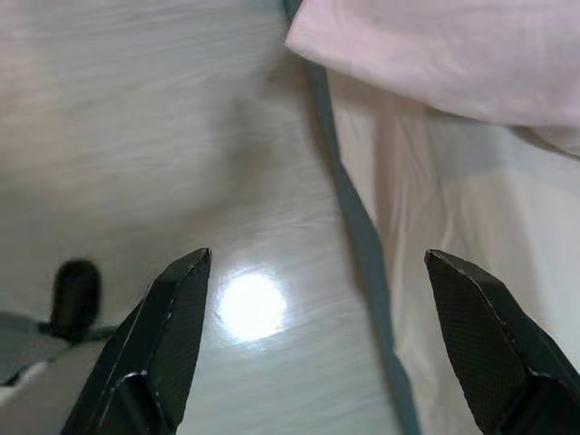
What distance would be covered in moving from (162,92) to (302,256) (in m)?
0.379

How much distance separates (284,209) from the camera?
0.652 m

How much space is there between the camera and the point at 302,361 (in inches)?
24.14

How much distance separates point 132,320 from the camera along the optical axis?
7.5cm

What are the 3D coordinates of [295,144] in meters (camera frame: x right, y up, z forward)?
(0.010, 0.123, 0.668)

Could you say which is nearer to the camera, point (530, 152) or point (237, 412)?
point (530, 152)

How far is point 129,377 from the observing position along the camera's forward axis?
0.064 metres

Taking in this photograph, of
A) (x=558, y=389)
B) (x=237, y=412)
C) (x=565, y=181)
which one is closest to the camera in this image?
(x=558, y=389)

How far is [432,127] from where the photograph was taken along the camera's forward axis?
0.921 feet

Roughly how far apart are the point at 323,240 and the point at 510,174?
0.434 metres

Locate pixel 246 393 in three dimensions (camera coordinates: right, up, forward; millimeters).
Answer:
(-70, -295, 594)

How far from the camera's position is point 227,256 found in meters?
0.627

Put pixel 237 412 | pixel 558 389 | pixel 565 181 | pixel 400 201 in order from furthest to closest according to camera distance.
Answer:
pixel 237 412
pixel 400 201
pixel 565 181
pixel 558 389

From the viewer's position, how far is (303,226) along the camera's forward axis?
0.652 metres

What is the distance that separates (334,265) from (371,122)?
33.8 centimetres

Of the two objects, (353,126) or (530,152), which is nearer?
(530,152)

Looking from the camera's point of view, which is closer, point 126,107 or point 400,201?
point 400,201

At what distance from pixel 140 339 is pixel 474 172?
0.247 m

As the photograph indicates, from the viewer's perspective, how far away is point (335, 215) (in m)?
0.663

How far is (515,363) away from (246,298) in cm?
57.8

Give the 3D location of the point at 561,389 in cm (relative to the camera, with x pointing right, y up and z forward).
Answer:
(4.7, -3.1, 6.4)

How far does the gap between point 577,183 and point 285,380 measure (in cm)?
51.3

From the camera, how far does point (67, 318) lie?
563 mm
